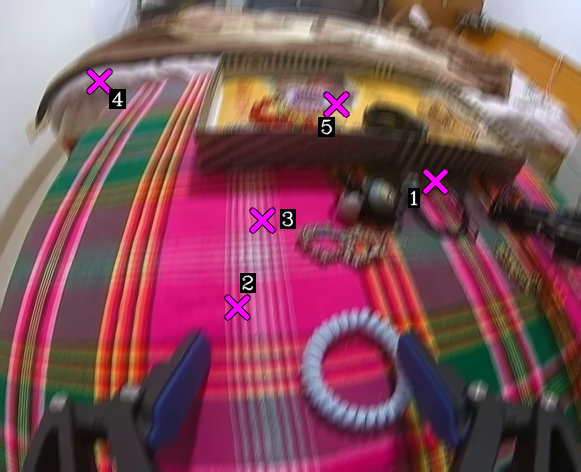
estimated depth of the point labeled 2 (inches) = 5
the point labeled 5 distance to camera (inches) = 11
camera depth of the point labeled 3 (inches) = 7
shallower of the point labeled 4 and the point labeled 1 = point labeled 1
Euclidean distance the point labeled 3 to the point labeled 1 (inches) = 6
